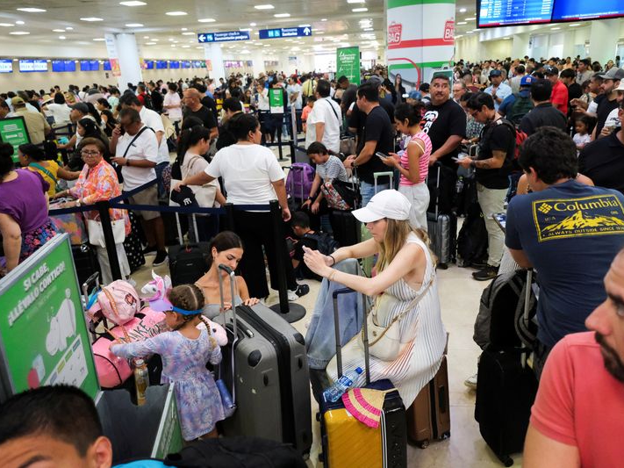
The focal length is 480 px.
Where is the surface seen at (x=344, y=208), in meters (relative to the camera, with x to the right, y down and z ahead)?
(0.35, -0.27, 5.11)

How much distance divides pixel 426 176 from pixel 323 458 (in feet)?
9.96

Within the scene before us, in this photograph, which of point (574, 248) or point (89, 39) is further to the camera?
point (89, 39)

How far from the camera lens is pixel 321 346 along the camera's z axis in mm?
2861

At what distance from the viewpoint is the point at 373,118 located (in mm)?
5078

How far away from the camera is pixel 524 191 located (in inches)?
127

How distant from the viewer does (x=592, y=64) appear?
12.5 m

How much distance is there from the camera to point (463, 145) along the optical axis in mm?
6432

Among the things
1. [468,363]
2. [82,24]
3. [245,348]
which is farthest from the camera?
[82,24]

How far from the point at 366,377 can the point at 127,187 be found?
3.95m

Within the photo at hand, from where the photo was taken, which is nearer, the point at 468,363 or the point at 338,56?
the point at 468,363

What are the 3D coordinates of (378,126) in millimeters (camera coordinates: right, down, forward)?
(709, -1147, 5039)

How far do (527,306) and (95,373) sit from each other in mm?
2101

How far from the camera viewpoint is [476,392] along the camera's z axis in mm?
3029

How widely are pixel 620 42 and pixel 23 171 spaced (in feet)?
95.5

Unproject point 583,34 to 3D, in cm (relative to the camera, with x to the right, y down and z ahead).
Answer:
(1588, -1167, 2764)

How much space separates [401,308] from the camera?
2.59 metres

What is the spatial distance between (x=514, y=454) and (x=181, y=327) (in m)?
2.01

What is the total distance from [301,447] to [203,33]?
22.2 meters

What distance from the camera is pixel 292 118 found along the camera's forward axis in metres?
9.22

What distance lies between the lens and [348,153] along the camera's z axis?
25.1 feet

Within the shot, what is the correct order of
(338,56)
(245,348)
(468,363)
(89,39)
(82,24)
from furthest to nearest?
(89,39) → (82,24) → (338,56) → (468,363) → (245,348)

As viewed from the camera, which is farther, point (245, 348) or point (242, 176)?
point (242, 176)
